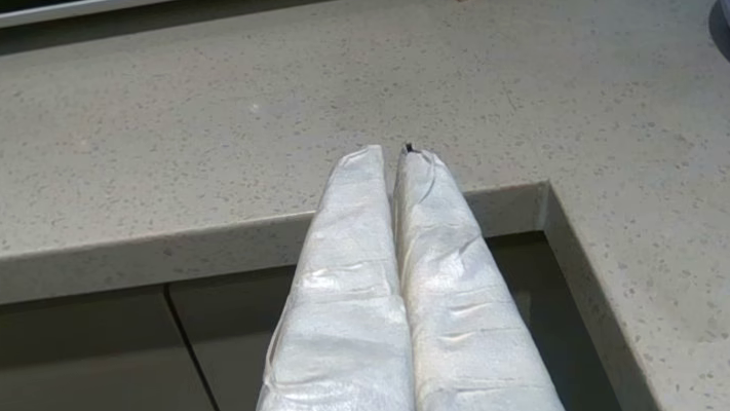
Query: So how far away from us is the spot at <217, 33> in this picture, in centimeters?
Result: 48.2
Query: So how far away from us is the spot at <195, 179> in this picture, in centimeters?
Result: 37.3
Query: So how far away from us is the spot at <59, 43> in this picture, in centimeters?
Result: 49.4
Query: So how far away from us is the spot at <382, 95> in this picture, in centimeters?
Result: 41.1
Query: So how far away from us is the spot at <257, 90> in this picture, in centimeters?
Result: 42.7
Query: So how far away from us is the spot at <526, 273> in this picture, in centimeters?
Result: 37.1
